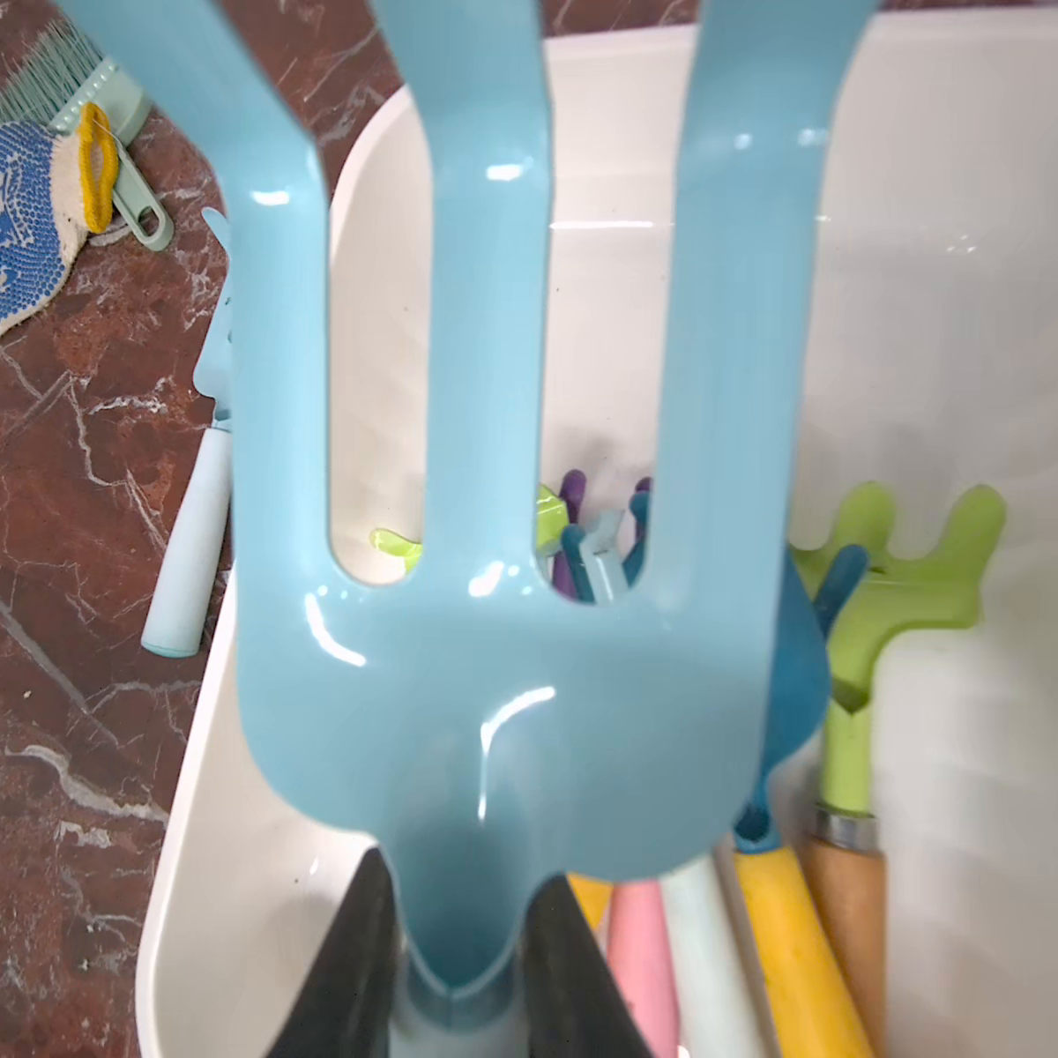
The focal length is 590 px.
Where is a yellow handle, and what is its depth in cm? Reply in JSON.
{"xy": [816, 1019], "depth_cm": 16.1}
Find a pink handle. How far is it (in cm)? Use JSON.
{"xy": [640, 953], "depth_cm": 19.1}
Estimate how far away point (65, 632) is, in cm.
32.2
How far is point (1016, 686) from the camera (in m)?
0.17
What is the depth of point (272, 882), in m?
0.24
